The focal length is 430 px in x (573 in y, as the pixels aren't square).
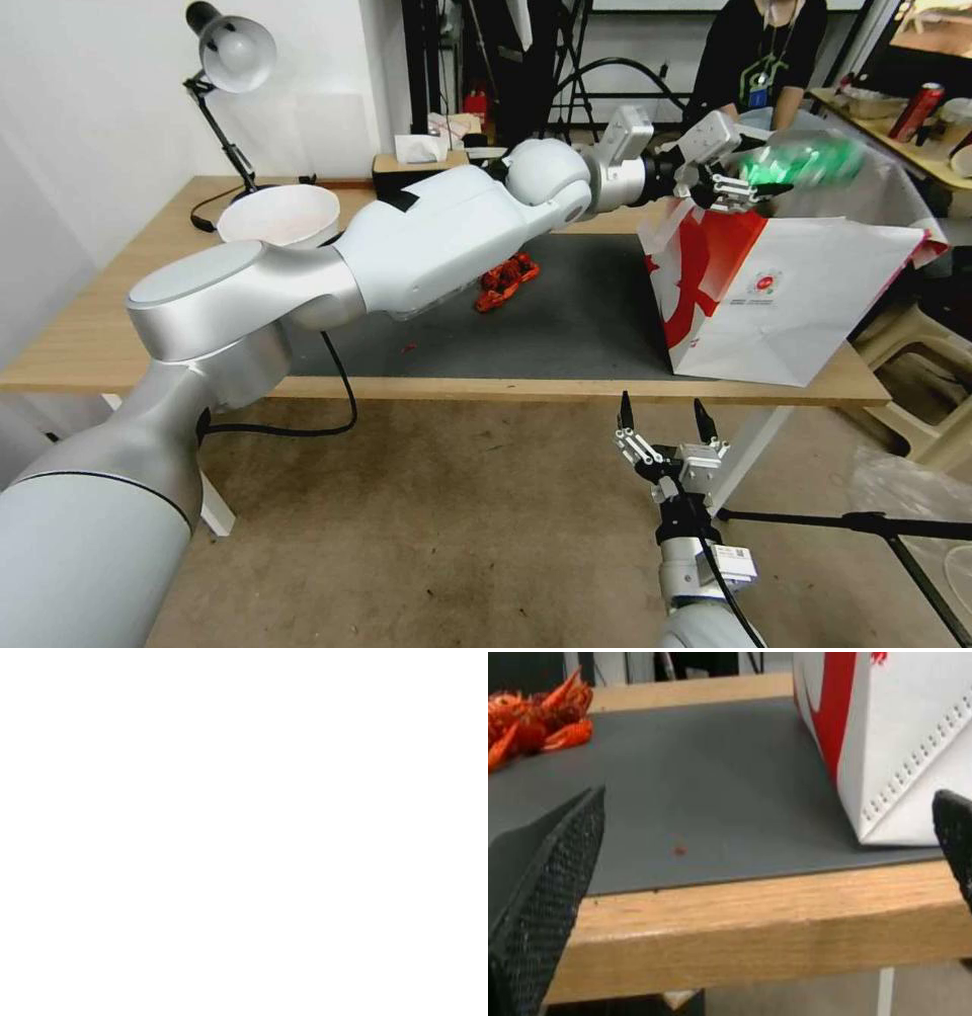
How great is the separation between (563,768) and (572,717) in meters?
0.100

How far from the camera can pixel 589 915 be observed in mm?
185

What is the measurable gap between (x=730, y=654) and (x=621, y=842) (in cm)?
207.5

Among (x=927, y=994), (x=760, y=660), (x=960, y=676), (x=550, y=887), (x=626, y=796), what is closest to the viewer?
(x=550, y=887)

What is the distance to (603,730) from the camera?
479 mm

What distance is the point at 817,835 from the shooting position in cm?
23.0

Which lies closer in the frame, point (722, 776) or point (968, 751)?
point (968, 751)

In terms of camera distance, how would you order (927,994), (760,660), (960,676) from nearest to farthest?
(960,676)
(927,994)
(760,660)

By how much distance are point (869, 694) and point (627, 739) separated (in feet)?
1.017

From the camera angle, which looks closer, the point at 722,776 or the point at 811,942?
the point at 811,942

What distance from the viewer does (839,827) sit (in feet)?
0.768

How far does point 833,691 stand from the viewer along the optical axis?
0.230 m

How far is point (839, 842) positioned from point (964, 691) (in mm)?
79

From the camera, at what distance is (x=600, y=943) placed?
6.77 inches

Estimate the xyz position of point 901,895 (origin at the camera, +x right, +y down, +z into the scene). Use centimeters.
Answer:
(7.2, 1.9, 18.1)

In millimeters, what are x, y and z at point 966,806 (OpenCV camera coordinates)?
(62, -6, 111)

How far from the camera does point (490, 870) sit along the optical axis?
91mm

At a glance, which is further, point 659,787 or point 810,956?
point 659,787

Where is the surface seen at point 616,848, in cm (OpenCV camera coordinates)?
(-6.1, 0.6, 23.5)

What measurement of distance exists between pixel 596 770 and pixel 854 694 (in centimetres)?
23.8

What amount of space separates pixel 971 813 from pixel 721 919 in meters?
0.100

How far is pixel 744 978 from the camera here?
17.9cm

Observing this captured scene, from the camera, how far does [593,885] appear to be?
0.203m
